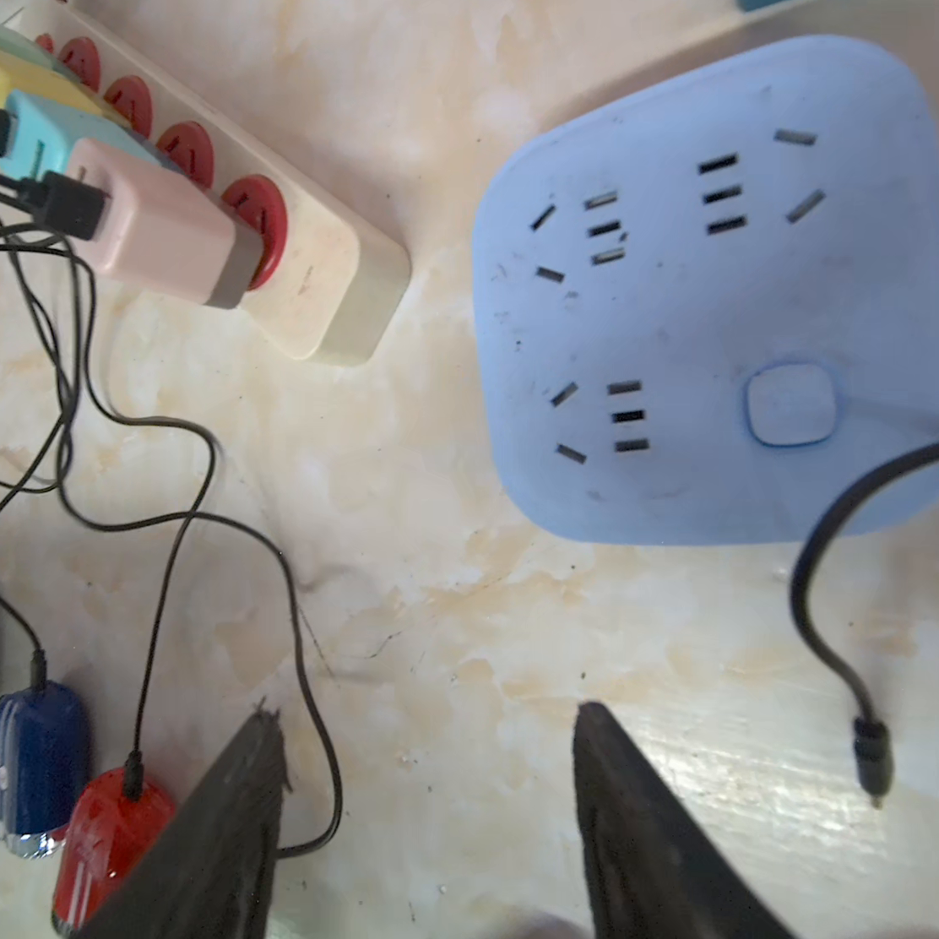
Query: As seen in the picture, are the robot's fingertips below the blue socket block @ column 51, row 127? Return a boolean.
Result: true
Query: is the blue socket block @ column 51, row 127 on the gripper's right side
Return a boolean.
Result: false
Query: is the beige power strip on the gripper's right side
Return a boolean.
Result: false
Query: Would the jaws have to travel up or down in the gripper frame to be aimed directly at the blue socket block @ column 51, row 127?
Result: up
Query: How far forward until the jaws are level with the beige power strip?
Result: around 0.115 meters
